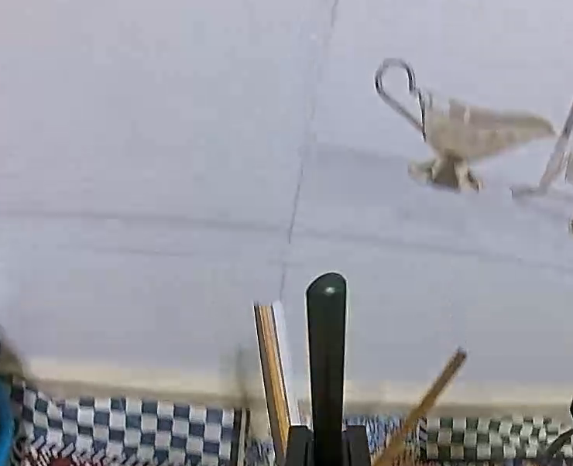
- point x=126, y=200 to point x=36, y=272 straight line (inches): 4.1
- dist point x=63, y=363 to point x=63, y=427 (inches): 2.3
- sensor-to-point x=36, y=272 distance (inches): 13.4
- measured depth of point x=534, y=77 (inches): 10.8
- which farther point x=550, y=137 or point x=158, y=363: point x=158, y=363
